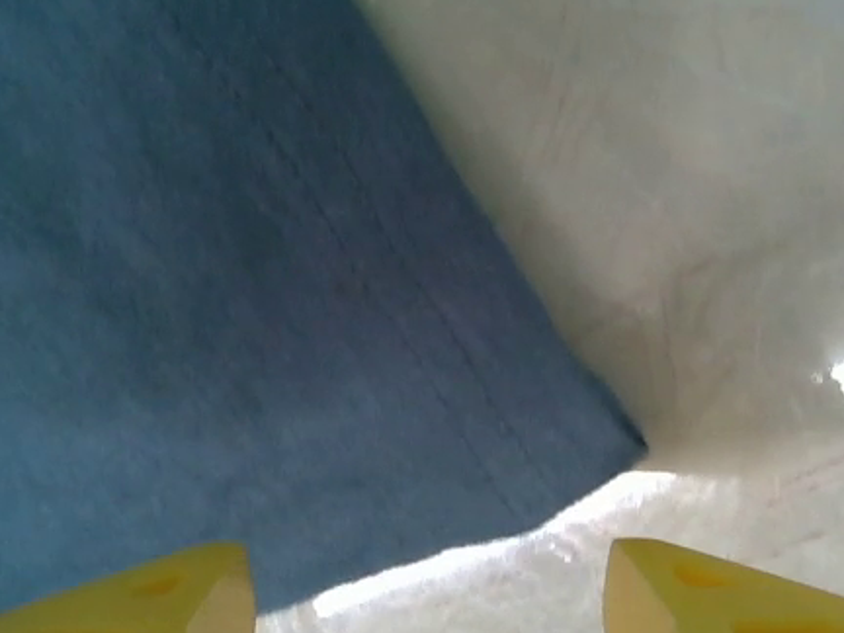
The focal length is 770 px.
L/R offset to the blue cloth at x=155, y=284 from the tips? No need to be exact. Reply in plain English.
Should be 4 centimeters to the left.
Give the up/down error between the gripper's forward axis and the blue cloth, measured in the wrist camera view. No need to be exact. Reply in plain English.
Jog 3 centimeters up.
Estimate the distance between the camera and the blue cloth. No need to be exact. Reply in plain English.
It's about 10 centimeters away.
